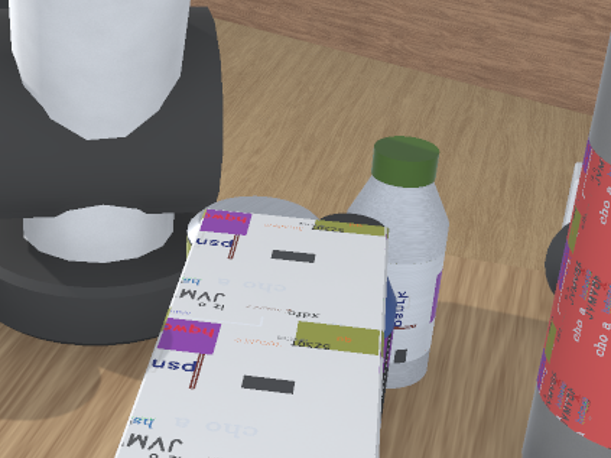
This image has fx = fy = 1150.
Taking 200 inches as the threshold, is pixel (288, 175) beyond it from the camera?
No.
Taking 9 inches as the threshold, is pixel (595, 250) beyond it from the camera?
Yes.
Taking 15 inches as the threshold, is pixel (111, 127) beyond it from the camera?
Yes.
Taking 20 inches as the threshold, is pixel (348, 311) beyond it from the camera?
No.
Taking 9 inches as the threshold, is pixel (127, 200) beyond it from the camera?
Yes.
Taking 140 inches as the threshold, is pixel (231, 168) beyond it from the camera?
No.
